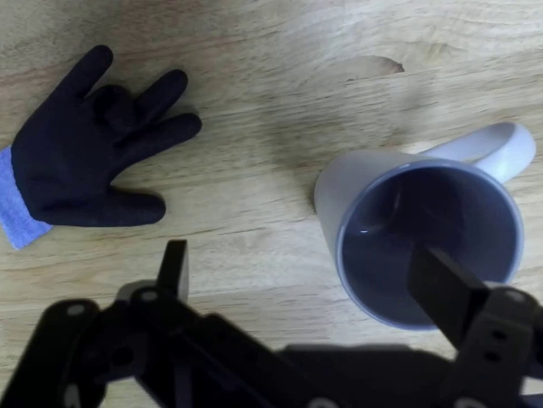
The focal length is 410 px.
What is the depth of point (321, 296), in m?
0.339
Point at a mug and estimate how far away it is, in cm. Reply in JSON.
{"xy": [399, 199], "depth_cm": 30.5}
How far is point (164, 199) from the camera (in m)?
0.329
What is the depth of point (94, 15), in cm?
30.1
